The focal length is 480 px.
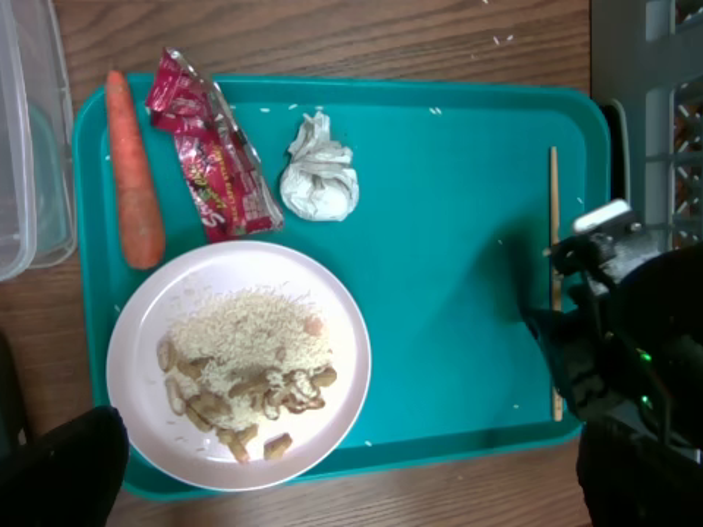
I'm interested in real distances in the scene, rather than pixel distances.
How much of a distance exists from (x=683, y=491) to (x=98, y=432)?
94 mm

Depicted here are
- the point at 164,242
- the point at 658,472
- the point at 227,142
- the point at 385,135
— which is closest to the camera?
the point at 658,472

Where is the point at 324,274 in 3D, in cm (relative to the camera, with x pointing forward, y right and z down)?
(35.0, -2.0, 0.8)

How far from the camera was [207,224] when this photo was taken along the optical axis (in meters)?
0.34

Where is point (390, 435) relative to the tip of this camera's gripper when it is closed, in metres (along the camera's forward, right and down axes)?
(0.300, 0.033, 0.110)

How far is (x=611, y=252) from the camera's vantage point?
11.23 inches

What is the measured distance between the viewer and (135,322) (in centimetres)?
33.0

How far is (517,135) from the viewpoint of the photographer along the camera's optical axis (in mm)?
392

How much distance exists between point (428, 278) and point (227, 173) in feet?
0.58

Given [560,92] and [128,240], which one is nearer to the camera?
[128,240]

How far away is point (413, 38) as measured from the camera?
0.37 metres

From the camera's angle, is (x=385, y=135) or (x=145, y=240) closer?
(x=145, y=240)

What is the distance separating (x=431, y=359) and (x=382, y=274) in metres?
0.08

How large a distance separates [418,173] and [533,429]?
0.25 metres

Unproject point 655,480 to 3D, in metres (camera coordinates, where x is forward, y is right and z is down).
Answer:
(0.072, 0.047, 0.033)

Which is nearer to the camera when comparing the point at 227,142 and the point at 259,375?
the point at 227,142

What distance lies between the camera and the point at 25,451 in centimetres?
7.1

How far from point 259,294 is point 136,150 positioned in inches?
5.07

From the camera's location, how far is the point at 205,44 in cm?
33.9

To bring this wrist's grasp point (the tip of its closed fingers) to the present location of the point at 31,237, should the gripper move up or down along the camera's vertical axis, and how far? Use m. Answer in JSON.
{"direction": "up", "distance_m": 0.047}

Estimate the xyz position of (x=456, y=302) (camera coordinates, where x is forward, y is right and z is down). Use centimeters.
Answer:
(39.5, 8.7, 3.2)

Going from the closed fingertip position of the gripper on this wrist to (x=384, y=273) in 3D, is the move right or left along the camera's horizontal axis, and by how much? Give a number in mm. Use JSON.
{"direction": "right", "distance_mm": 27}

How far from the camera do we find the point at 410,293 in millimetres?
386

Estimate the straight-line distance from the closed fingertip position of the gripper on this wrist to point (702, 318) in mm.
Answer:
171

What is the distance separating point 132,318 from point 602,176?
1.267 ft

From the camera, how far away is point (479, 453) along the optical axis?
402mm

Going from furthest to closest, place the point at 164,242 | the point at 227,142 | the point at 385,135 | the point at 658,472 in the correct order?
1. the point at 385,135
2. the point at 164,242
3. the point at 227,142
4. the point at 658,472
